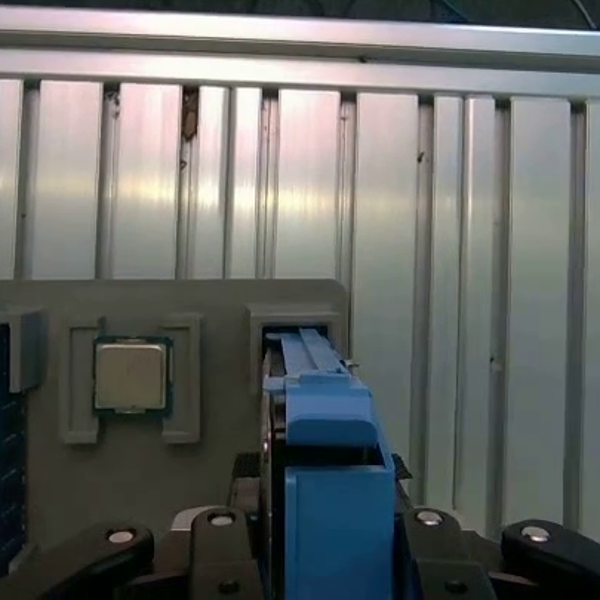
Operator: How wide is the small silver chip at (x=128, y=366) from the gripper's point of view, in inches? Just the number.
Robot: 1.3
